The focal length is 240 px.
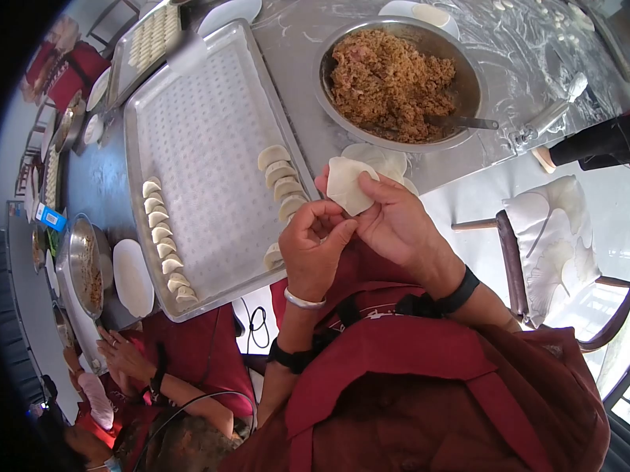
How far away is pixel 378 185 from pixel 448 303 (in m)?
0.168

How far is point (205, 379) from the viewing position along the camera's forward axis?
0.510 meters

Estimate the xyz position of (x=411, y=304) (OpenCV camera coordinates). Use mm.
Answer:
(119, 86, 279)

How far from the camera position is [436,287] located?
253 mm

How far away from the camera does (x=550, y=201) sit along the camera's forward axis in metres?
0.427

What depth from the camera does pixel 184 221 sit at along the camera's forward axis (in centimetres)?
45.6

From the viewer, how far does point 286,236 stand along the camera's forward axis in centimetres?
27.1

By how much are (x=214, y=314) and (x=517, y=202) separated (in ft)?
2.864

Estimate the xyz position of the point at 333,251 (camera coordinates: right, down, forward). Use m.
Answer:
(0.021, 0.017, 0.272)

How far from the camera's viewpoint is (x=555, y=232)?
0.415 meters

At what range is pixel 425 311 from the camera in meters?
0.271

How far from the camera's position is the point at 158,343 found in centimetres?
56.6

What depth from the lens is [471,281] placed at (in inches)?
9.64

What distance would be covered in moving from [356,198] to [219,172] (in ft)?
0.966

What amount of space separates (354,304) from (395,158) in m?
0.249

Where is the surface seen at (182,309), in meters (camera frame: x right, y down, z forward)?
(-0.291, 0.154, 0.450)

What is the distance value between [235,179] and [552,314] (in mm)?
855

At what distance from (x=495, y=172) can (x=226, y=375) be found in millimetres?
1307
